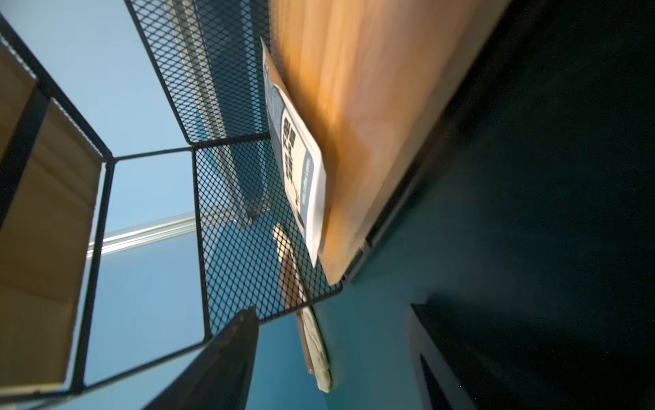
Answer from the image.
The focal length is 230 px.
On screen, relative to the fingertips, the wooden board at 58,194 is higher.
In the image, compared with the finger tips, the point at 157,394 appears lower.
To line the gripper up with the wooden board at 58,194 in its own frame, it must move 2.5 cm up.
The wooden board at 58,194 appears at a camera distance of 14.0 cm.
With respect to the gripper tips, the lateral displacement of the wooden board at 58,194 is 17.1 cm to the left.
